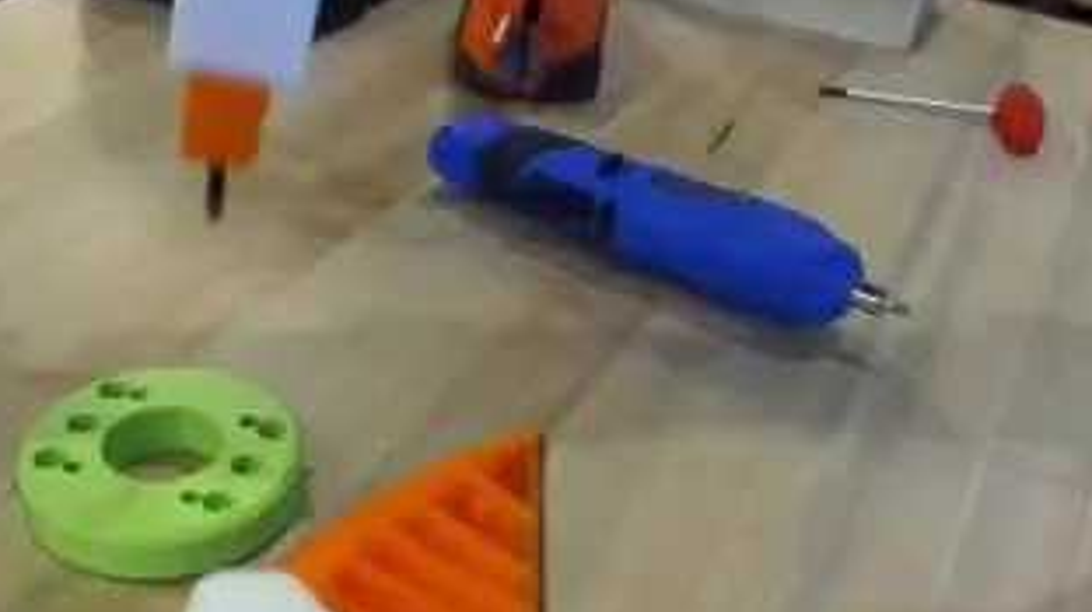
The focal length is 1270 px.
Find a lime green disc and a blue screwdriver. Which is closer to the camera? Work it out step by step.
Lime green disc: at (162, 459), depth ≈ 43.1 cm
Blue screwdriver: at (673, 225), depth ≈ 52.9 cm
Comparison: 43.1 < 52.9
Closer to the camera: lime green disc
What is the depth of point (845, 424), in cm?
48.6
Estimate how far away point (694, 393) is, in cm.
49.4
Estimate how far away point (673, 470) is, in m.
0.455
